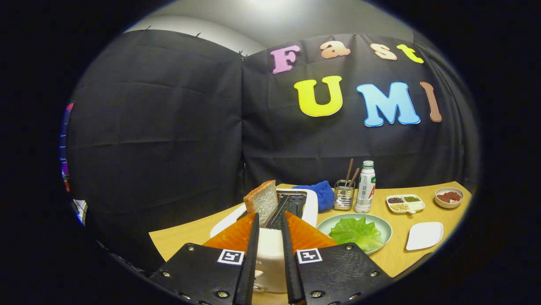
What is the distance between the camera and the white toaster located at [309, 204]?
(a) 20.7 centimeters
(b) 11.4 centimeters
a
What is the distance between the camera and point [256, 80]?
(a) 205.1 centimeters
(b) 109.8 centimeters
b
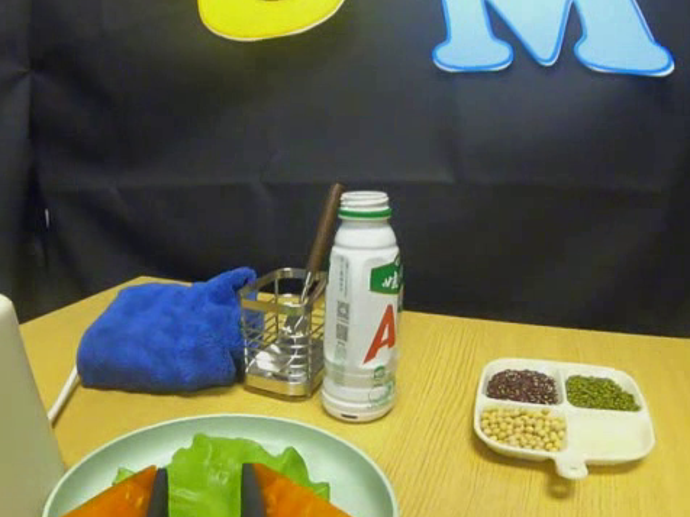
What is the distance between the camera and the wooden table located at [489, 504]?
(a) 18.9 centimeters
(b) 27.2 centimeters
b
What is the distance between the camera and the pale green plate located at [358, 469]?
(a) 59.4 centimeters
(b) 27.5 centimeters
(c) 12.7 centimeters
(d) 128.3 centimeters
b
